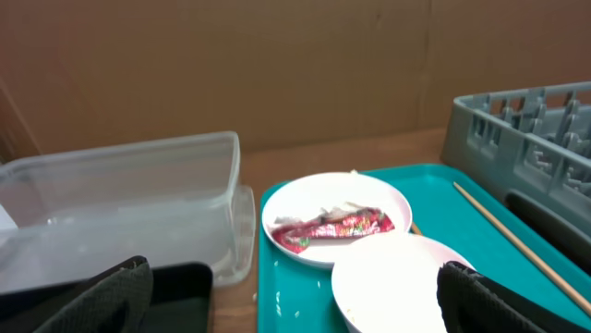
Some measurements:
Q: For alignment with the white plate at (319, 191), is a rightward move of the end effector required? Yes or no?
A: yes
Q: Quick one: lateral offset from the jaws to the shiny crinkled red wrapper at (360, 223)? A rough figure will do.
A: right by 74 mm
Q: How much does the wrist need to advance for the fingertips to be even with the white plate at (319, 191)? A rough figure will do.
A: 315 mm
